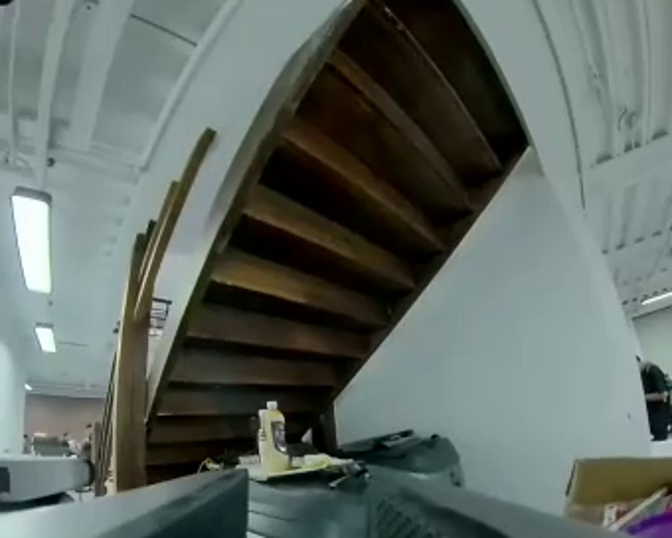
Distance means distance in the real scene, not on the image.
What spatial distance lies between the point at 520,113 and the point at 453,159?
39.8cm

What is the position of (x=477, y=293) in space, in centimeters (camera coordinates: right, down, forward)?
(78.1, 11.6, 158.6)

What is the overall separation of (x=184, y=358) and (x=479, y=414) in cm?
152.8

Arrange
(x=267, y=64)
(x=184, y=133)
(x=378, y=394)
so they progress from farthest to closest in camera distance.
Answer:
1. (x=378, y=394)
2. (x=184, y=133)
3. (x=267, y=64)

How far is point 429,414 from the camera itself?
153.3cm

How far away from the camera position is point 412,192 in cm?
150.5

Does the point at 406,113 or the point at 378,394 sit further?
the point at 378,394

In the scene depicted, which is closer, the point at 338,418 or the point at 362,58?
the point at 362,58

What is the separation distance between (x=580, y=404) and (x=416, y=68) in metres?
1.594

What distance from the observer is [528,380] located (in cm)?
128.1

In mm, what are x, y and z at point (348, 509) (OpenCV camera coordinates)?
(38, 528, 530)

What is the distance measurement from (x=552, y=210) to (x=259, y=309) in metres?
1.621

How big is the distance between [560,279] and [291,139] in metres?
1.393

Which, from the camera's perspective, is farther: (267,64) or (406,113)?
(406,113)

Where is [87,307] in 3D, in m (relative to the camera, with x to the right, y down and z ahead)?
(-2.794, 0.320, 2.735)

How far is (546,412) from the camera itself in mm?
1175

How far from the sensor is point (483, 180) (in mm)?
1685

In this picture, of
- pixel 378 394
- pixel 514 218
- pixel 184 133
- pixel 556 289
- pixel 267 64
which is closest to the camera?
pixel 267 64

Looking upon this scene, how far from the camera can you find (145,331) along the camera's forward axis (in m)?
1.425

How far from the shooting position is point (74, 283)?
2.314 m

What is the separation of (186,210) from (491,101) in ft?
5.367

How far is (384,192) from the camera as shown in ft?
4.384

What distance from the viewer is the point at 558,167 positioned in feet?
5.028
